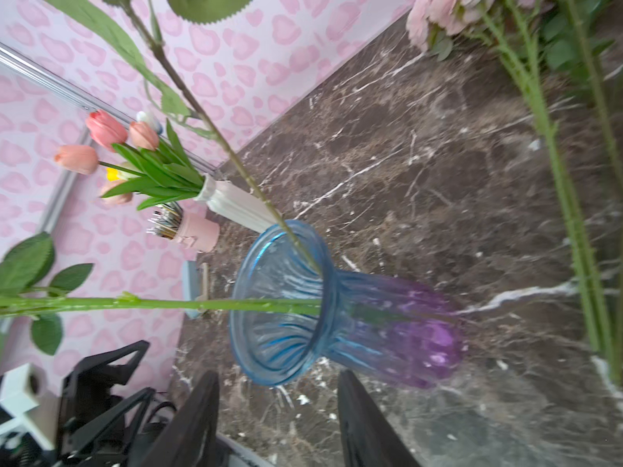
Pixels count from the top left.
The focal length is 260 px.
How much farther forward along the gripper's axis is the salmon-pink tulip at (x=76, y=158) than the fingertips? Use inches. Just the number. 10.3
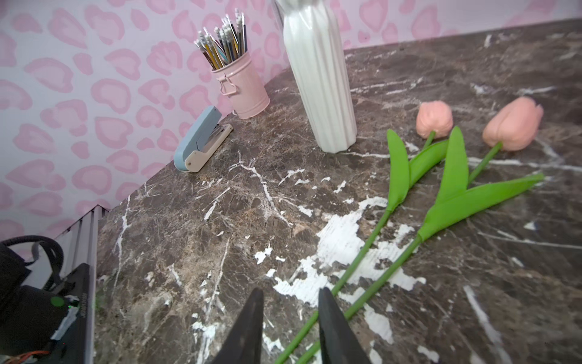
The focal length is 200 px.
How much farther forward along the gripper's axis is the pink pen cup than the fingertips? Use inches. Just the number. 16.8
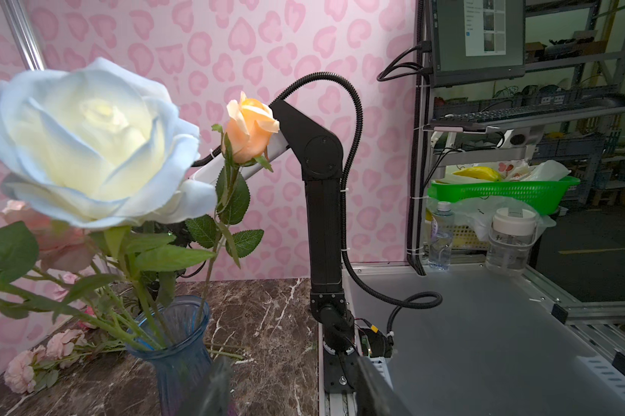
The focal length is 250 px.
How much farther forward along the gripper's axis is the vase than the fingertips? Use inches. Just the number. 5.7
